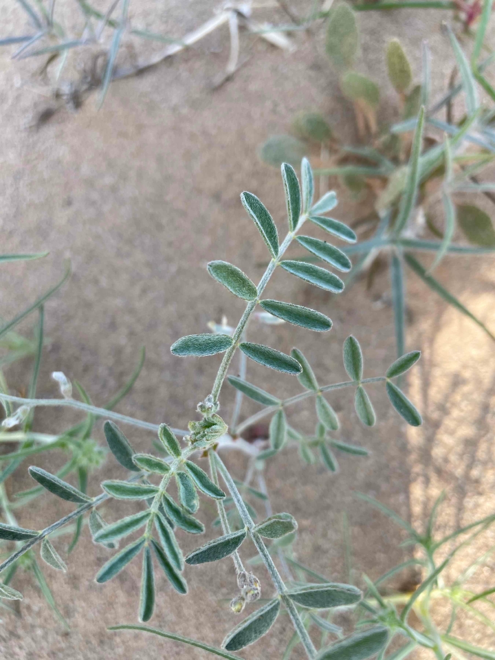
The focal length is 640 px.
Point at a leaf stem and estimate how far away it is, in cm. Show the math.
Location: (301, 398)
Edge pixels: (231, 429), (383, 375)
Size in the image = √((383 − 231)² + (429 − 375)²) = 161 px
Actual size ≈ 4.3 cm
Depth = focal length × actual size / size in the image = 640 × 4.3 / 161 = 17.1 cm
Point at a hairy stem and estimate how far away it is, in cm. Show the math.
Location: (248, 314)
Edge pixels: (211, 395), (302, 215)
Size in the image = √((302 − 211)² + (395 − 215)²) = 202 px
Actual size ≈ 4.1 cm
Depth = focal length × actual size / size in the image = 640 × 4.1 / 202 = 13.0 cm
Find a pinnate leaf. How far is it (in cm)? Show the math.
Location: (324, 595)
Edge pixels: (288, 596), (362, 594)
Size in the image = √((362 − 288)² + (596 − 594)²) = 74 px
Actual size ≈ 1.4 cm
Depth = focal length × actual size / size in the image = 640 × 1.4 / 74 = 12.1 cm
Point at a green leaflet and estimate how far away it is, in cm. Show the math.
Location: (411, 177)
Edge pixels: (398, 234), (423, 105)
Size in the image = √((423 − 398)² + (234 − 105)²) = 131 px
Actual size ≈ 4.2 cm
Depth = focal length × actual size / size in the image = 640 × 4.2 / 131 = 20.5 cm
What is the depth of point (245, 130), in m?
0.267
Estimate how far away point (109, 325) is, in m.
0.244
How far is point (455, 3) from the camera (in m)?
0.269
